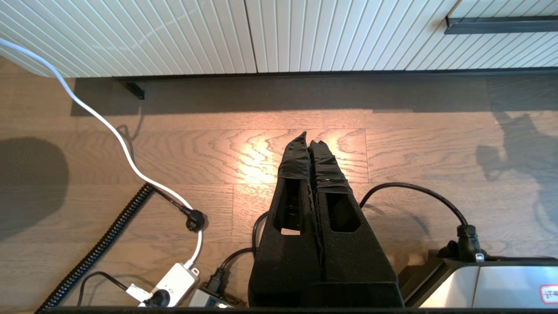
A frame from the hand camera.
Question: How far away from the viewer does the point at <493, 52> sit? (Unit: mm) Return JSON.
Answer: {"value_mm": 514}

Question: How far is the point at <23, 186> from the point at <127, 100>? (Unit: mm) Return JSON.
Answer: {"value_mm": 301}

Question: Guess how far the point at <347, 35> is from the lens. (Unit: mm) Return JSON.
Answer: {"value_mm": 459}

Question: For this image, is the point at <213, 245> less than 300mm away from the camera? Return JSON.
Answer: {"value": false}

